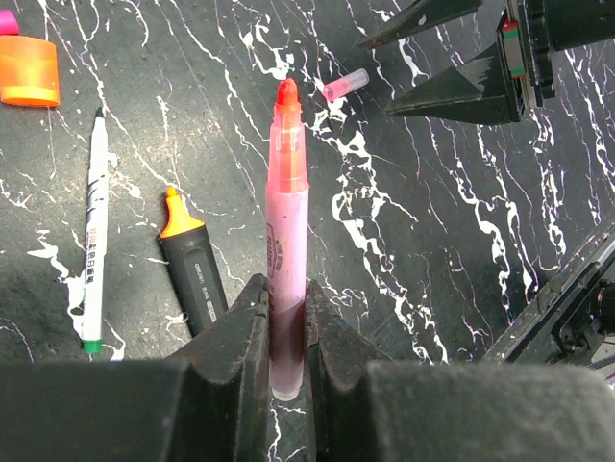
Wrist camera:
- Of the two, the surface at (449, 341) and the surface at (176, 113), which is closest to the camera?
- The surface at (176, 113).
- Of the two, the surface at (126, 263) and the surface at (460, 232), which is closest to the camera?
- The surface at (126, 263).
- Of the two, the surface at (479, 279) and the surface at (277, 55), which is closest to the camera?
- The surface at (277, 55).
- How far back from the lens is the surface at (411, 331)? Round it.
- Approx. 36 cm.
- Based on this photo, what's the distance between the surface at (449, 341) and the surface at (176, 113)? Round it.
- Approx. 30 cm.
- How far are the surface at (479, 279) and the surface at (277, 55) from each other? Round it.
- Approx. 28 cm.
- what is distance between the surface at (126, 263) and the surface at (460, 232)
Round it.
- Approx. 29 cm.
